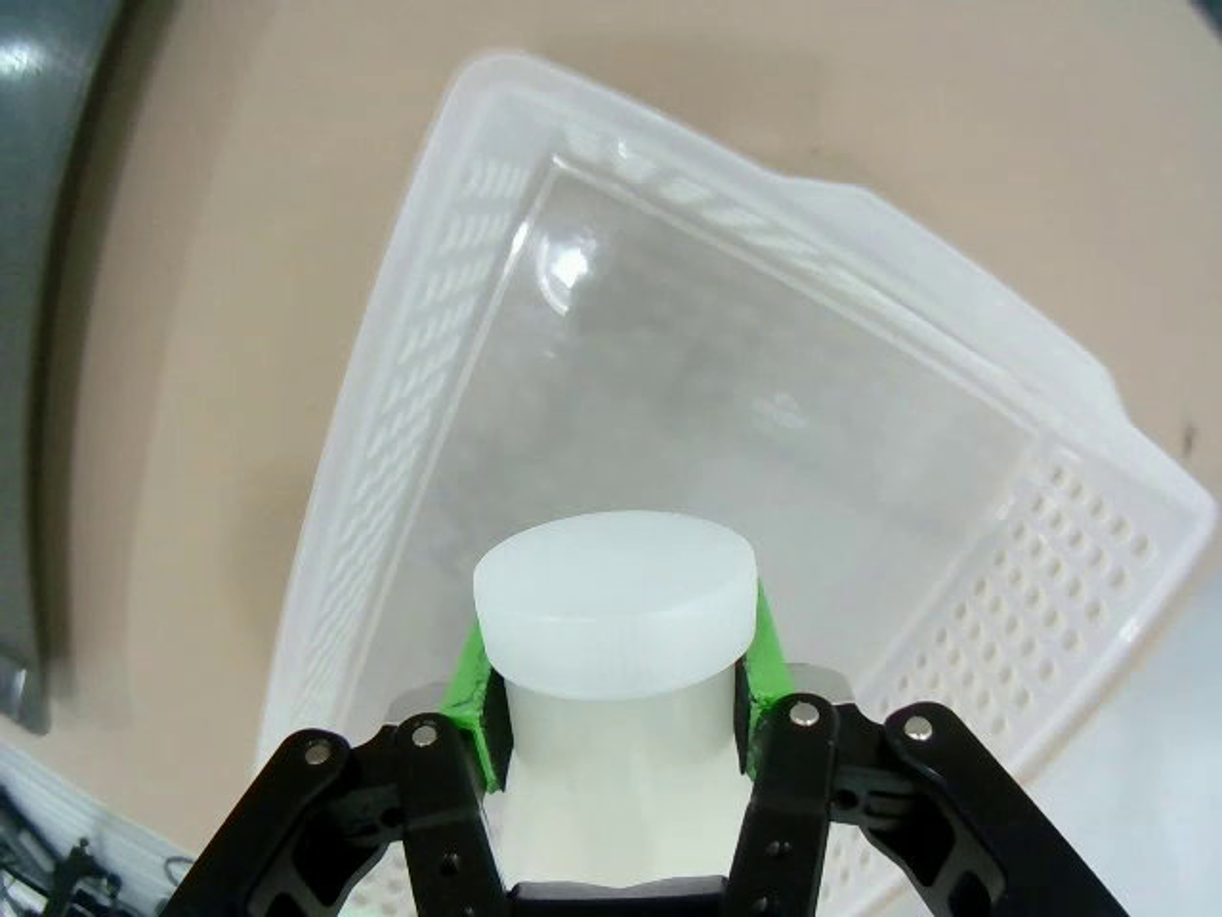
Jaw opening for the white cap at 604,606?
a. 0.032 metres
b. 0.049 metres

b

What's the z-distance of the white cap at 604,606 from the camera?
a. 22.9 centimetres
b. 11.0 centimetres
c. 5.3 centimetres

b

